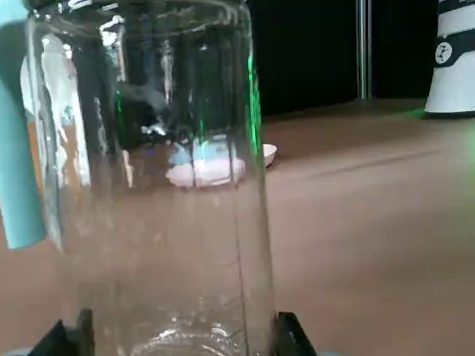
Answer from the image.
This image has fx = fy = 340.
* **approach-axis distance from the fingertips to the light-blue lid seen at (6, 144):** 1.1 centimeters
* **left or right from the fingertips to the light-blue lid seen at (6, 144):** left
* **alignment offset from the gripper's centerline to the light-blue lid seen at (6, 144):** 8.4 centimeters left; 8.1 centimeters up
